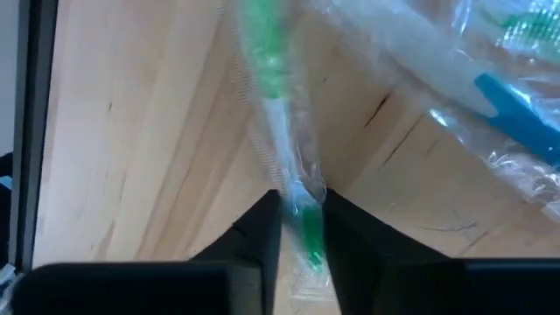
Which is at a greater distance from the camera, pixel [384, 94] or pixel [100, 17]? pixel [100, 17]
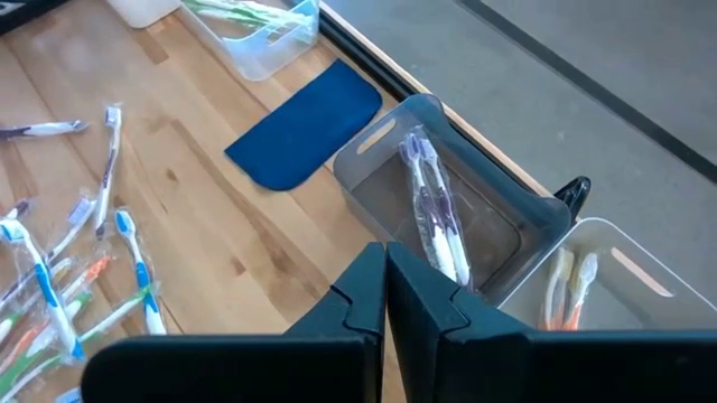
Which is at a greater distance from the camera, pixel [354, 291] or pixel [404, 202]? pixel [404, 202]
